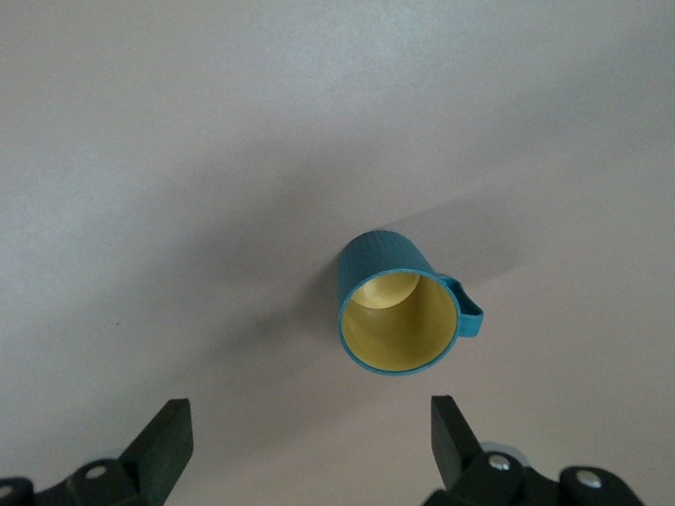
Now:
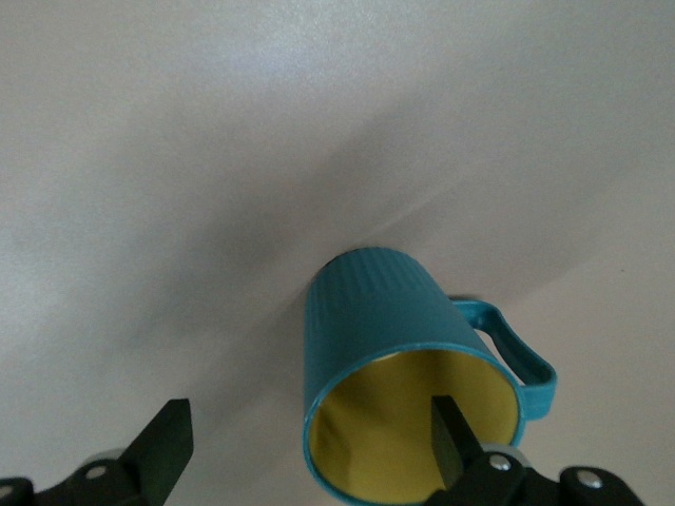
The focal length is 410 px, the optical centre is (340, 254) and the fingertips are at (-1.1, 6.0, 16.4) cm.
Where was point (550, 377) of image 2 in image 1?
[480, 313]
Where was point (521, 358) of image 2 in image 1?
[465, 305]
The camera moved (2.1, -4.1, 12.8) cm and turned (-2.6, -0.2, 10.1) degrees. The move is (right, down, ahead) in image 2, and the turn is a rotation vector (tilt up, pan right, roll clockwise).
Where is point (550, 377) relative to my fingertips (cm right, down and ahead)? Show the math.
In image 1: (480, 313)
Lens distortion: small
With the camera's turn undone = (480, 313) rotated by (2.6, 0.2, -10.1) degrees = (488, 269)
Parallax in y = 269 − 377 = -108 px
Pixels from centre = 269 − 254 = 15 px
Depth = (focal length × move down − pixels from centre × move ahead) / parallax = (410 × (-4.1) − 15 × 12.8) / (-108) = (-1681 − 192) / (-108) = -1873 / (-108) = 17.3 cm
Right of the camera ≈ 9.0 cm
Down from the camera ≈ 5.3 cm
Offset = (right, down, depth) − fingertips = (9.0, 5.3, 17.3) − (-1.1, 6.0, 16.4) = (10.1, -0.7, 0.9) cm
Is that point where the fingertips would close? no
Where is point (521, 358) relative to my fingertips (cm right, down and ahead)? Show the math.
In image 1: (465, 305)
Lens distortion: small
With the camera's turn undone = (465, 305) rotated by (2.6, 0.2, -10.1) degrees = (471, 264)
Parallax in y = 264 − 358 = -94 px
Pixels from centre = 264 − 254 = 10 px
Depth = (focal length × move down − pixels from centre × move ahead) / parallax = (410 × (-4.1) − 10 × 12.8) / (-94) = (-1681 − 128) / (-94) = -1809 / (-94) = 19.2 cm
Right of the camera = (x − centre x) × depth / focal length = (521 − 340) × 19.2 / 410 = 8.5 cm
Down from the camera = (y − centre y) × depth / focal length = (358 − 254) × 19.2 / 410 = 4.9 cm
Offset = (right, down, depth) − fingertips = (8.5, 4.9, 19.2) − (-1.1, 6.0, 16.4) = (9.6, -1.1, 2.8) cm
Is that point where the fingertips would close? no
